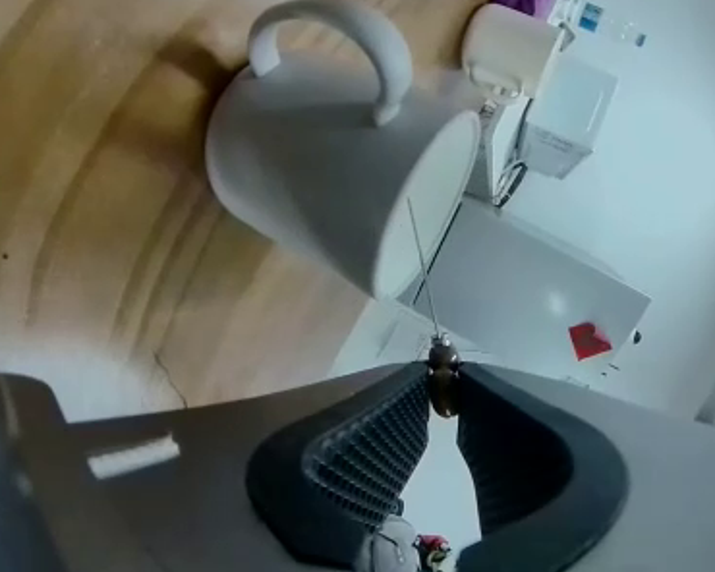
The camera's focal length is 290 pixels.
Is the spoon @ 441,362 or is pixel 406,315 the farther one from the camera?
pixel 406,315
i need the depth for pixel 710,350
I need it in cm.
85.0 centimeters
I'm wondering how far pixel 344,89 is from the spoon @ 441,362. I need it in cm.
10.2 centimeters
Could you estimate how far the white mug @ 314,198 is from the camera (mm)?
85 millimeters
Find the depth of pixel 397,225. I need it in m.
0.079 meters
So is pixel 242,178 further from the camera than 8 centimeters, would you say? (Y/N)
Y
